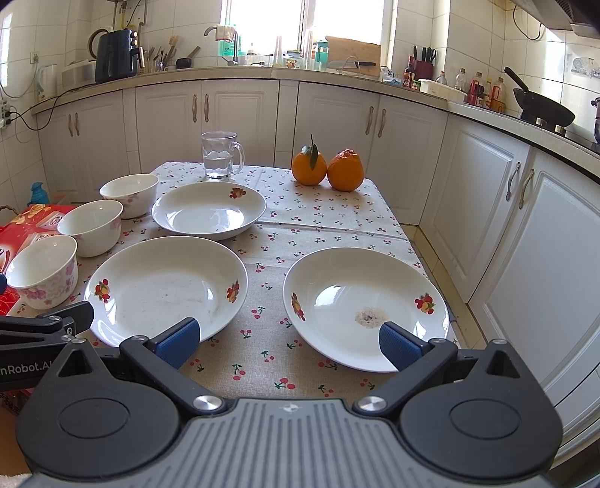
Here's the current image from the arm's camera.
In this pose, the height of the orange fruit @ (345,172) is 8 centimeters.
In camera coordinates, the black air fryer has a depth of 96 centimeters.
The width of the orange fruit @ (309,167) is 8 centimeters.
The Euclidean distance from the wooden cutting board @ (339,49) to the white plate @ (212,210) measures 147 centimeters.
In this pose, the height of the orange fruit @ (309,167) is 8 centimeters.
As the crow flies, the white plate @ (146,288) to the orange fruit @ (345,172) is 45 centimeters.
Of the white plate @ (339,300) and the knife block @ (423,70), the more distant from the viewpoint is the knife block.
